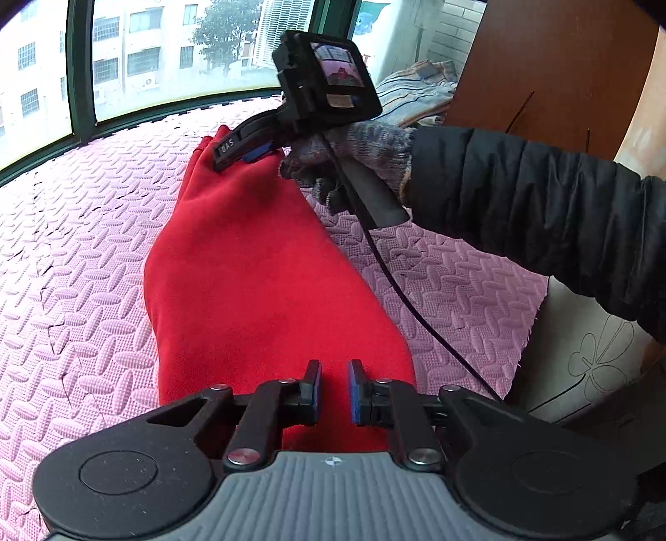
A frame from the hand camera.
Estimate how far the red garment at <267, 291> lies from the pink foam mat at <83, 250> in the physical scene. 226 mm
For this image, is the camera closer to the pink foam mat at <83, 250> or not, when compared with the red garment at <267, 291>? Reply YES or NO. NO
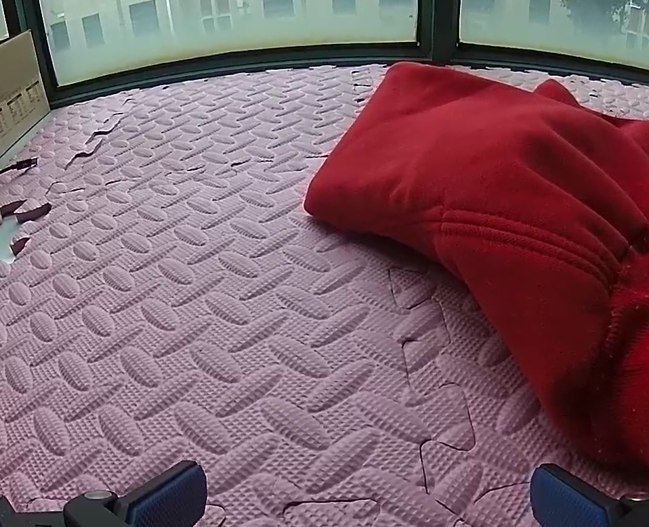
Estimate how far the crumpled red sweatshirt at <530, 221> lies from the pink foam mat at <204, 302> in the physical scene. 165 mm
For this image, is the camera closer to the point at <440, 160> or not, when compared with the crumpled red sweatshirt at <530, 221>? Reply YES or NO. NO
